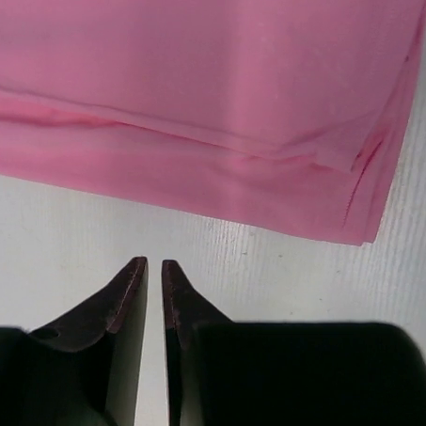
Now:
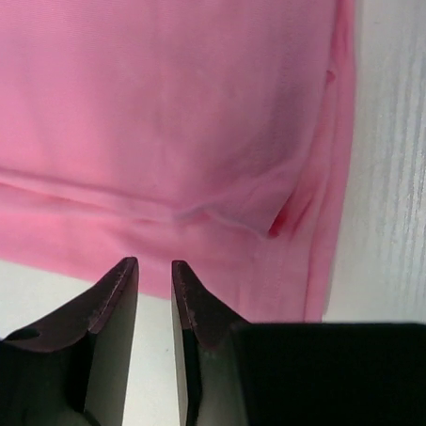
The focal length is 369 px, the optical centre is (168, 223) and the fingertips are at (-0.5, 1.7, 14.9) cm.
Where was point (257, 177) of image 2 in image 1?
[344, 124]
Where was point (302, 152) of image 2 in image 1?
[381, 107]
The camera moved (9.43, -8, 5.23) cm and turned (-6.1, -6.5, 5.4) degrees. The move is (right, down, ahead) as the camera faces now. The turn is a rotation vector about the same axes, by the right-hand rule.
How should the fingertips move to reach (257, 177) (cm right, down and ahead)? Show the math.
In image 1: (344, 124)
Lens distortion: small
Corrected for the turn = (344, 124) rotated by (6.1, 6.5, -5.4) degrees = (393, 52)
Shift in x = 393 − 257 = 136 px
Pixels from centre = 393 − 168 = 225 px
Depth = (focal length × move right − pixels from centre × move ahead) / shift = (369 × 9.43 − 225 × 5.23) / 136 = (3479.67 − 1176.75) / 136 = 2302.92 / 136 = 16.9 cm
Right of the camera = (x − centre x) × depth / focal length = (257 − 168) × 16.9 / 369 = 4.1 cm
Down from the camera = (y − centre y) × depth / focal length = (177 − 223) × 16.9 / 369 = -2.1 cm
Offset = (right, down, depth) − fingertips = (4.1, -2.1, 16.9) − (-0.5, 1.7, 14.9) = (4.6, -3.8, 2.0) cm
Would closing now pinch that exact spot? no
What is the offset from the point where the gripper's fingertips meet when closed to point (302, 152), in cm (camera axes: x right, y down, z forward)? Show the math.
In image 1: (381, 107)
Lens distortion: small
Corrected for the turn = (381, 107) rotated by (6.1, 6.5, -5.4) degrees = (437, 27)
Shift in x = 437 − 302 = 135 px
Pixels from centre = 437 − 168 = 269 px
Depth = (focal length × move right − pixels from centre × move ahead) / shift = (369 × 9.43 − 269 × 5.23) / 135 = (3479.67 − 1406.87) / 135 = 2072.8 / 135 = 15.4 cm
Right of the camera = (x − centre x) × depth / focal length = (302 − 168) × 15.4 / 369 = 5.6 cm
Down from the camera = (y − centre y) × depth / focal length = (152 − 223) × 15.4 / 369 = -3.0 cm
Offset = (right, down, depth) − fingertips = (5.6, -3.0, 15.4) − (-0.5, 1.7, 14.9) = (6.1, -4.7, 0.5) cm
Would closing now pinch that exact spot? no
